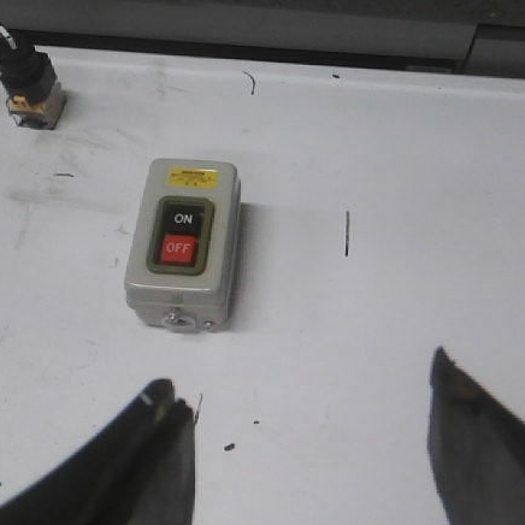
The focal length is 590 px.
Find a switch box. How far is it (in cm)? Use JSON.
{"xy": [181, 266], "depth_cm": 33.2}
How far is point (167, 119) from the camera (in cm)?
45.8
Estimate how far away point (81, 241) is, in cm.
39.9
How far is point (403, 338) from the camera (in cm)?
37.2
